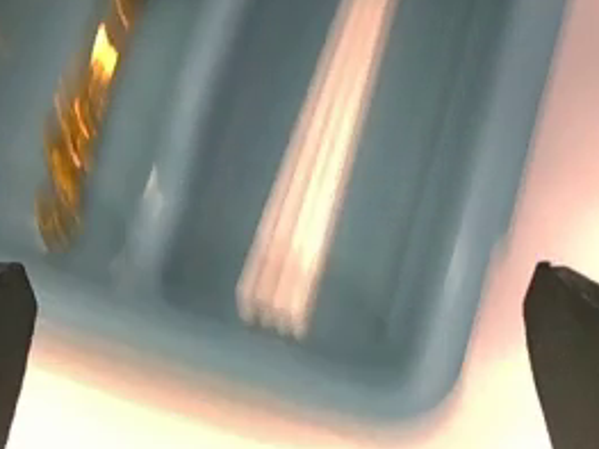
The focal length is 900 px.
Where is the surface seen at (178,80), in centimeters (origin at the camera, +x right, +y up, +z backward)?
(-5.2, 6.1, -37.8)

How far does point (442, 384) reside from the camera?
13.72 inches

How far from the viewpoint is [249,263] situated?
0.436 m

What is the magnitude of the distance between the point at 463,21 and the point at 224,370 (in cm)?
20.7

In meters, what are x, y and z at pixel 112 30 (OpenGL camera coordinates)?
(-0.094, 0.097, -0.443)

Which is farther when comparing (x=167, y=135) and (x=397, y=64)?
(x=397, y=64)

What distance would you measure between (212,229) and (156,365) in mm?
103

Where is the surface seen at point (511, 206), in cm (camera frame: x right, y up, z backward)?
(8.4, 0.8, -35.8)

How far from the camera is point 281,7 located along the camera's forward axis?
0.440 metres

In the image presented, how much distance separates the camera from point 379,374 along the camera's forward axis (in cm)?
35.2

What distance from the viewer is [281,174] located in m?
0.443

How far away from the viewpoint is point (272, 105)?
44.5 centimetres

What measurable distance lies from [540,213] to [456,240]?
0.377ft

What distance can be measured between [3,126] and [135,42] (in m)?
0.077

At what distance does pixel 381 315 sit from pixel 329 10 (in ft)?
0.522

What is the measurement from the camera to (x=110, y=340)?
346 mm

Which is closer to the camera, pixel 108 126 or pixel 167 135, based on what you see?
pixel 167 135

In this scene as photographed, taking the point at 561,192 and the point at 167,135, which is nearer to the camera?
the point at 167,135

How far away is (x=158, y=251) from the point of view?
1.274 ft

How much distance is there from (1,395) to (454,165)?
270mm

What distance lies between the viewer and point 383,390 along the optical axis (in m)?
0.347
